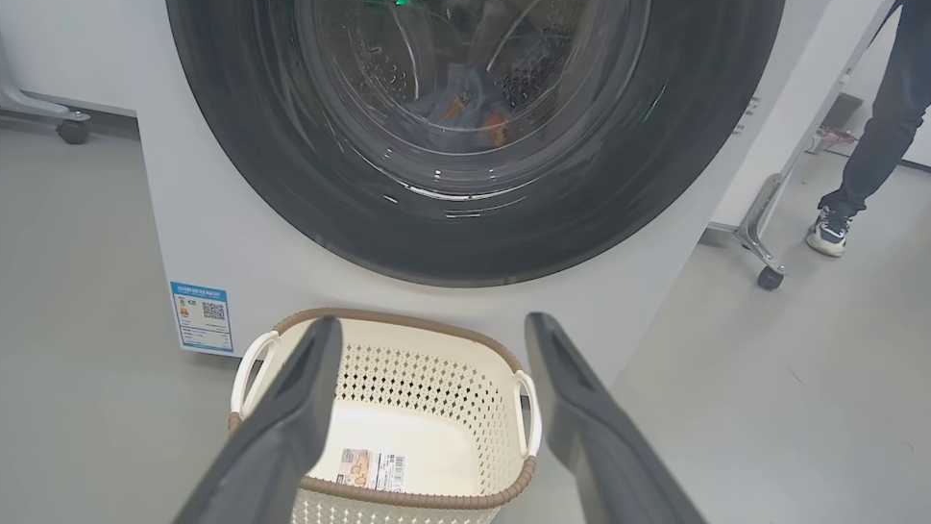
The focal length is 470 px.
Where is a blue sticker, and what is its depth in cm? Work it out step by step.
Pixel: (204, 315)
Endpoints: (176, 319), (229, 314)
Apparent size = √((229 - 176)² + (319 - 314)²) = 53 px
Physical size ≈ 6.4 cm
Distance = focal length · physical size / apparent size = 470 · 6.4 / 53 = 56.8 cm
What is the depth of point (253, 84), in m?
0.376
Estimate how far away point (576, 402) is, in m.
0.084
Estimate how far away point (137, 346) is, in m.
0.590
